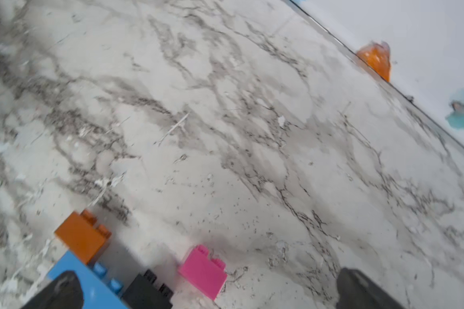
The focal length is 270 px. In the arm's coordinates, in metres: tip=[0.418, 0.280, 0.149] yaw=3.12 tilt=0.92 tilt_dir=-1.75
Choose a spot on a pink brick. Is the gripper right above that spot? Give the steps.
Pink brick: at (202, 270)
Where the gripper would land: (168, 278)
Offset right in the image ≈ 0.022 m
Offset up in the image ≈ 0.006 m
Image right, in the arm's axes = (cos(yaw), sin(yaw)) = (cos(3.12), sin(3.12)) = (-1.000, 0.022)
Image up, in the arm's axes = (-sin(yaw), cos(yaw)) = (-0.022, -1.000)
Move = offset right · image right + offset up · image up = 0.022 · (-1.000, 0.022) + 0.006 · (-0.022, -1.000) = (-0.022, -0.006) m
Target = tip + move = (0.418, 0.280) + (-0.022, -0.006) = (0.396, 0.274) m
Length of the move = √((-0.022)² + (-0.006)²) = 0.023 m
Lined up (within 0.02 m)? 0.023 ≥ 0.02, so no
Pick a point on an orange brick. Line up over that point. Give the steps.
Orange brick: at (85, 237)
Where the gripper would land: (168, 278)
Offset right in the image ≈ -0.064 m
Offset up in the image ≈ 0.025 m
Image right, in the arm's axes = (cos(yaw), sin(yaw)) = (cos(3.12), sin(3.12)) = (-1.000, 0.022)
Image up, in the arm's axes = (-sin(yaw), cos(yaw)) = (-0.022, -1.000)
Move = offset right · image right + offset up · image up = -0.064 · (-1.000, 0.022) + 0.025 · (-0.022, -1.000) = (0.063, -0.026) m
Target = tip + move = (0.418, 0.280) + (0.063, -0.026) = (0.481, 0.254) m
Length of the move = √(0.063² + (-0.026)²) = 0.068 m
Lined up already (within 0.02 m)? 0.068 ≥ 0.02, so no
